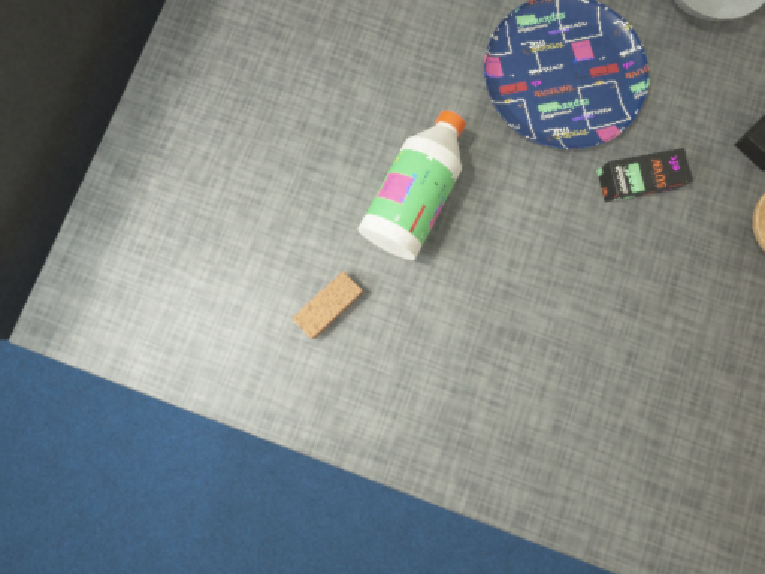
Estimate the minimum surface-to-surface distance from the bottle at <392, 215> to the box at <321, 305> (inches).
1.7
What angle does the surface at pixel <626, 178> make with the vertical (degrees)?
90
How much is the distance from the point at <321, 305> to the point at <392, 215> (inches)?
4.7
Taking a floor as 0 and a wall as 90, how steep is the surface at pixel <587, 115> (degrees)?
0
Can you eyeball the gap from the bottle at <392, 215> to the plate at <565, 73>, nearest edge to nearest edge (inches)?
2.1
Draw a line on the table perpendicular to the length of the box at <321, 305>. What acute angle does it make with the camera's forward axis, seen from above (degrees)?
44
